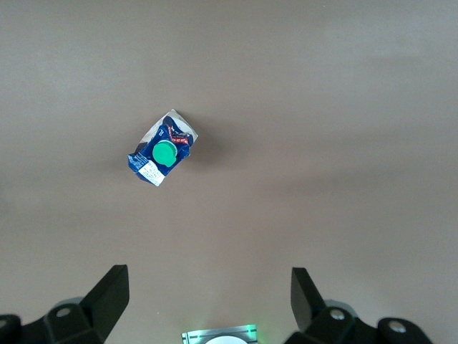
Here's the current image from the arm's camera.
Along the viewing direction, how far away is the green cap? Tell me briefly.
I'd say 38.7 cm.

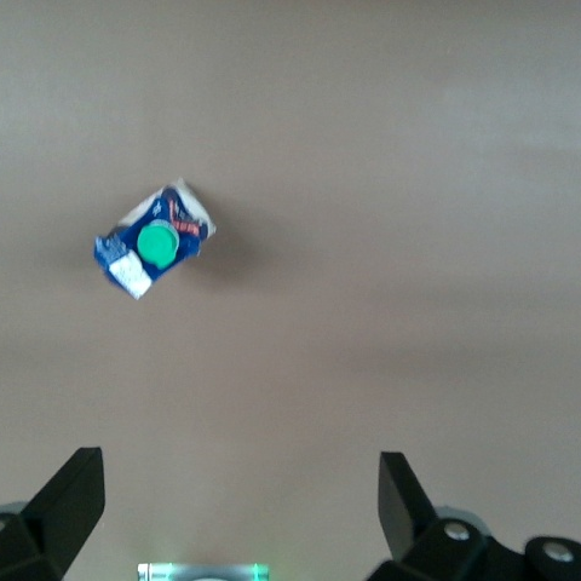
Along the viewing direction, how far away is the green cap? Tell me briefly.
I'd say 38.9 cm.

